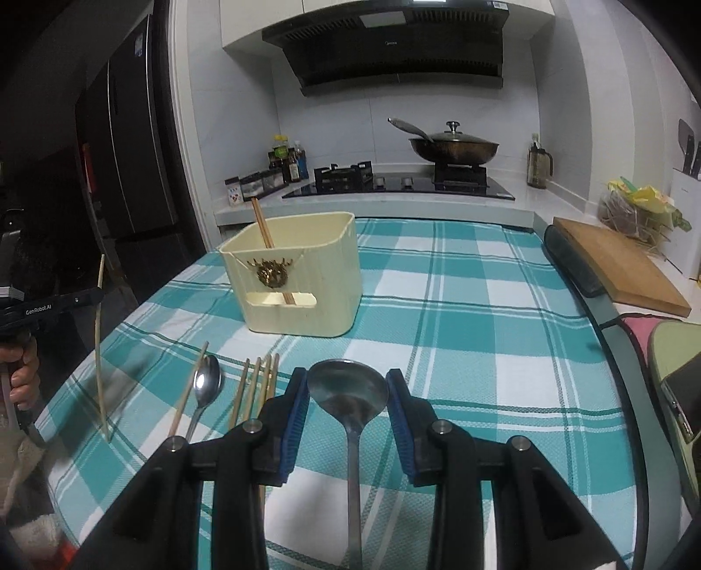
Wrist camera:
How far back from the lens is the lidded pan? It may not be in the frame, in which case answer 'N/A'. about 0.668m
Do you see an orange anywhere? no
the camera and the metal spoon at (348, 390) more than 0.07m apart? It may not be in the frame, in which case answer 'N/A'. yes
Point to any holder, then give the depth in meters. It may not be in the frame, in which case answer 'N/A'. (302, 280), 0.296m
